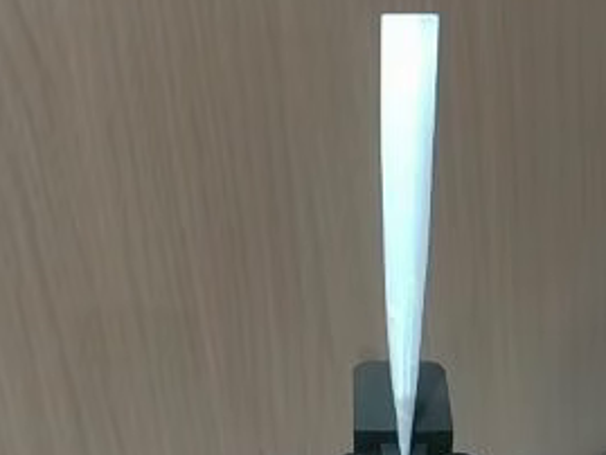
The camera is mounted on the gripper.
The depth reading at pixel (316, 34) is 38.2 centimetres.
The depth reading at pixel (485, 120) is 44.7 centimetres.
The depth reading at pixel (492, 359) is 48.5 centimetres.
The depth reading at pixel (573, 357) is 52.6 centimetres.
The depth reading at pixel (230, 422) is 39.5 centimetres.
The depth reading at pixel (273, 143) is 38.0 centimetres.
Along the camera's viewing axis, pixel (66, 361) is 34.7 centimetres out.
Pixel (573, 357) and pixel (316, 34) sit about 26.7 centimetres from each other.
